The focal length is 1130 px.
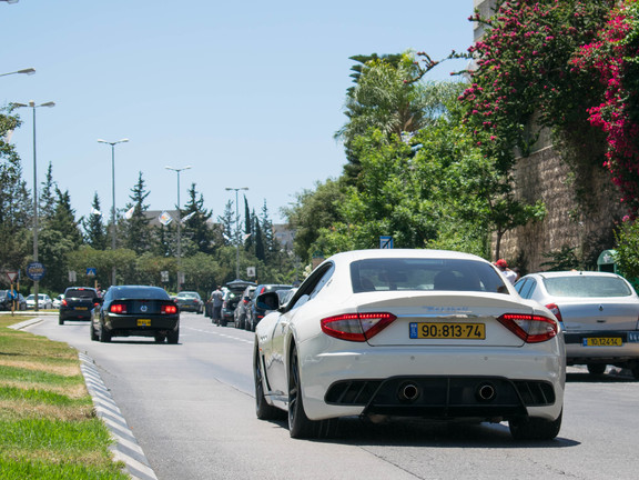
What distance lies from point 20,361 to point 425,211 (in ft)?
85.6

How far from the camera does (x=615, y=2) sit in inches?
1145

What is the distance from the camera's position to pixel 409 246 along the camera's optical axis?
43.5 metres

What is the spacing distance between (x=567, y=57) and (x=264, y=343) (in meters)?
21.4

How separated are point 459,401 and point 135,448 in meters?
2.38

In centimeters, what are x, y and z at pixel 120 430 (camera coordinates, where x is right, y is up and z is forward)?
(-160, -153, 904)

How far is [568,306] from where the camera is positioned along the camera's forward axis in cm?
1604

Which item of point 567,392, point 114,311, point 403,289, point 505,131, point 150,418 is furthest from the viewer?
point 505,131

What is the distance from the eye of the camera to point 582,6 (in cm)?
2956

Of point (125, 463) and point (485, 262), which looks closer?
point (125, 463)

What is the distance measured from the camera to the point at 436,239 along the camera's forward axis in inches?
1710

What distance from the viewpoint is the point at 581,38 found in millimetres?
29576

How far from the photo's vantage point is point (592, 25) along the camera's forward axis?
29.4 meters

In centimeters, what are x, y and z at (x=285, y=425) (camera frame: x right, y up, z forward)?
(-31, -167, 1020)

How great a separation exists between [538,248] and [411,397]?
27183mm

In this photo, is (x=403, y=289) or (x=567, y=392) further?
(x=567, y=392)

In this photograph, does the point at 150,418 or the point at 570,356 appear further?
the point at 570,356

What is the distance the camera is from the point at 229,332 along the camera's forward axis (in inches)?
1481

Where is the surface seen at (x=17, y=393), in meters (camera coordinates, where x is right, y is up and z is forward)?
(-3.11, -1.58, 11.59)

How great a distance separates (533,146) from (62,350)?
60.0 feet

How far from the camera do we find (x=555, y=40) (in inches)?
1167

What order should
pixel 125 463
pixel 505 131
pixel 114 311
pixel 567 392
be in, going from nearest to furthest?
1. pixel 125 463
2. pixel 567 392
3. pixel 114 311
4. pixel 505 131

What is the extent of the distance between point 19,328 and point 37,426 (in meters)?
31.6
